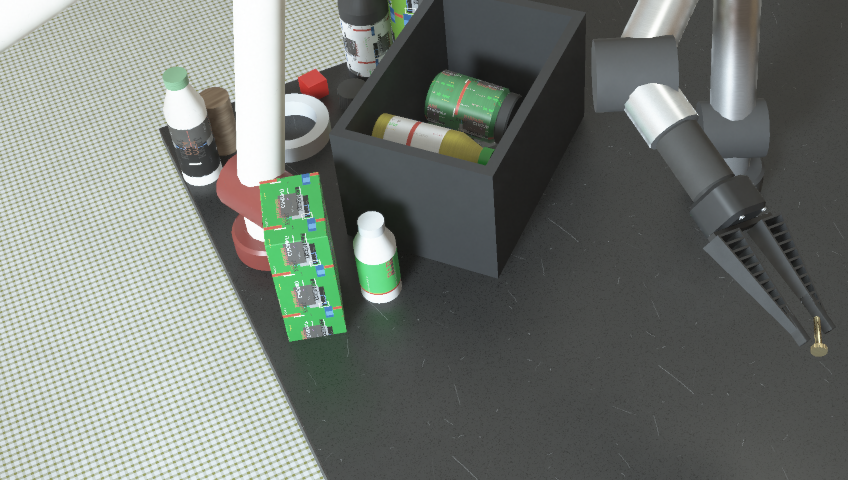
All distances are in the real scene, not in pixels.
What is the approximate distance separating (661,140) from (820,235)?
42.2 cm

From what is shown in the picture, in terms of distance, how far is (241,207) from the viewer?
1475 mm

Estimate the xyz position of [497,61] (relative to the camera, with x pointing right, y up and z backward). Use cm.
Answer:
(9.5, 23.2, -165.3)

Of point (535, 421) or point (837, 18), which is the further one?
point (837, 18)

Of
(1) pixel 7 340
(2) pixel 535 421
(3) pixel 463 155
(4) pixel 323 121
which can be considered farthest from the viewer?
(1) pixel 7 340

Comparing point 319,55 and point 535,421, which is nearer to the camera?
point 535,421

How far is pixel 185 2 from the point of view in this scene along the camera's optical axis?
3.027 m

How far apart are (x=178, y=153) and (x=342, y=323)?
0.340 metres

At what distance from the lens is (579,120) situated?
5.443 feet

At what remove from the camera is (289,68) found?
2.833 metres

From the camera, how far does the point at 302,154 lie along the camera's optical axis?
1.655 meters

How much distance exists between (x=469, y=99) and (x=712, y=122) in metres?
0.288

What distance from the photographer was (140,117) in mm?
2761

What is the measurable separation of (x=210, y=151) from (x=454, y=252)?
1.154 feet

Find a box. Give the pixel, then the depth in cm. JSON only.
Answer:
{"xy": [302, 256], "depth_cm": 135.8}

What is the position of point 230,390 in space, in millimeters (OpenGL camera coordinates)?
(-342, -266, -2250)

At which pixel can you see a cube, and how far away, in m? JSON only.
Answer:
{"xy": [313, 84], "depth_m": 1.717}

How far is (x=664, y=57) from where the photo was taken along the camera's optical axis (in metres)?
1.177

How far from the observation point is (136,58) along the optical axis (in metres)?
2.899
